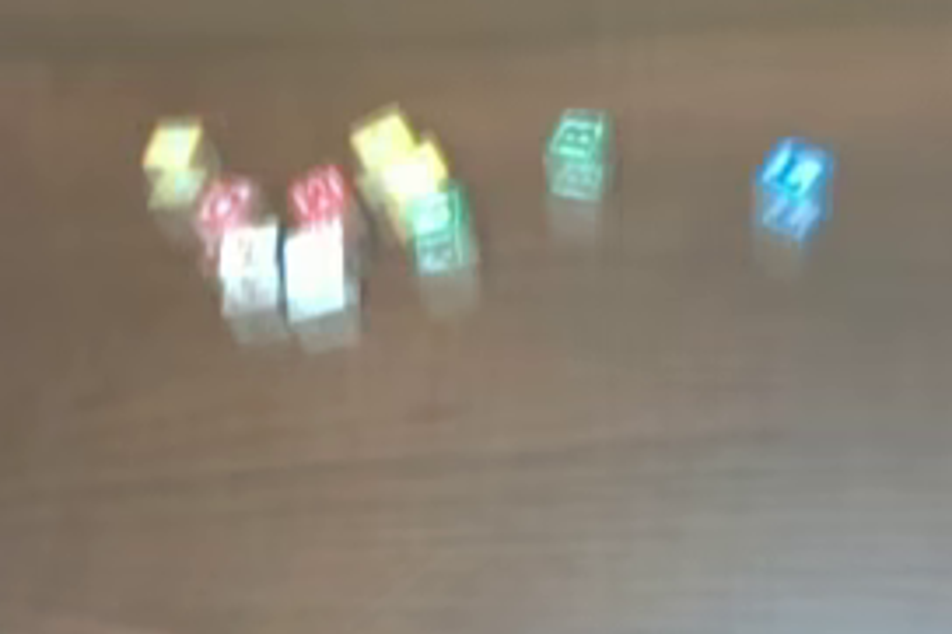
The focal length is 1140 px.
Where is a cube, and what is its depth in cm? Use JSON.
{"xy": [253, 239], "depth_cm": 59.1}
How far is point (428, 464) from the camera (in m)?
0.527
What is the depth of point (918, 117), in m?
0.588
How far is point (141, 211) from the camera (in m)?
0.665
